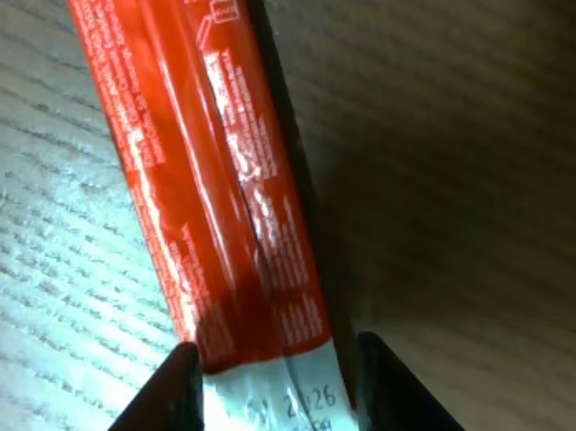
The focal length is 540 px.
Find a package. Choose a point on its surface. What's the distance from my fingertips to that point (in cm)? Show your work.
Where the fingertips would meet: at (264, 385), depth ≈ 9.5 cm
Package: at (161, 22), depth ≈ 8.7 cm
Forward = object depth − fingertip depth = 8.7 − 9.5 = -0.8 cm
Right of the fingertips ≈ -1.7 cm
Down from the fingertips ≈ -6.2 cm
Distance = √(forward² + right² + down²) = √((-0.8)² + (-1.7)² + (-6.2)²) = 6.5 cm
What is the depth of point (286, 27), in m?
0.096
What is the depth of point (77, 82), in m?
0.101
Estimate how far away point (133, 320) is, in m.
0.111
